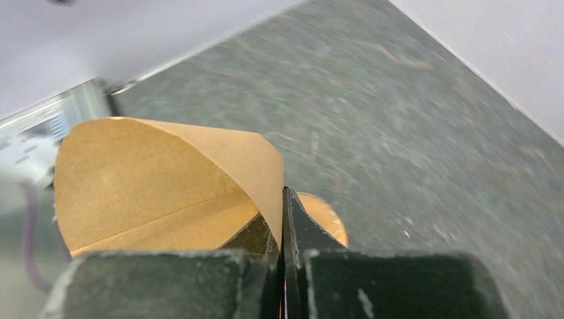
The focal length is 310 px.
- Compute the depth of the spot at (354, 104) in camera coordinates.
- About 25.2 inches from the camera.
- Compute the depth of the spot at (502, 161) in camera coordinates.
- About 22.0 inches from the camera.
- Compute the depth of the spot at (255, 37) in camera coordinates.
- About 29.7 inches from the camera.
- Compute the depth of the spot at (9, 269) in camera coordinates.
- About 21.6 inches from the camera.
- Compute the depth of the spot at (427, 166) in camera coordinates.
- About 22.3 inches from the camera.
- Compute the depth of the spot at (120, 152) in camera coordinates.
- About 5.2 inches from the camera.
